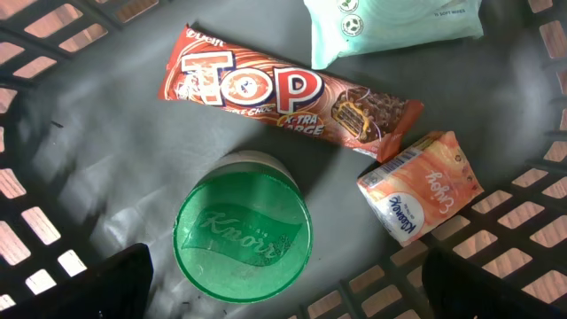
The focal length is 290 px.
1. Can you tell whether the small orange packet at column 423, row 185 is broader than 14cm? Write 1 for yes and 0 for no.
0
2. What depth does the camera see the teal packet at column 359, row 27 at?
18.7cm
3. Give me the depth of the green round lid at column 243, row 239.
13.5cm
